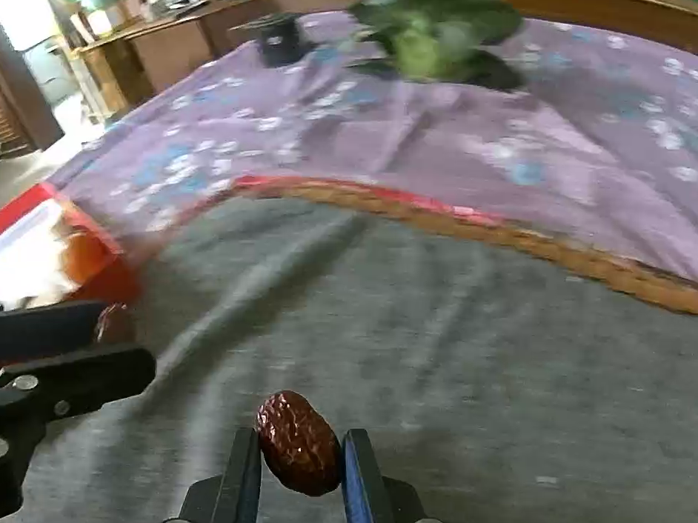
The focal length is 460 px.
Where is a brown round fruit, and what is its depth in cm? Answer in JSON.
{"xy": [301, 451], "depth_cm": 11.6}
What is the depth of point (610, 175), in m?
0.207
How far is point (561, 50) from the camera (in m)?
0.369
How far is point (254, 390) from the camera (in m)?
0.198
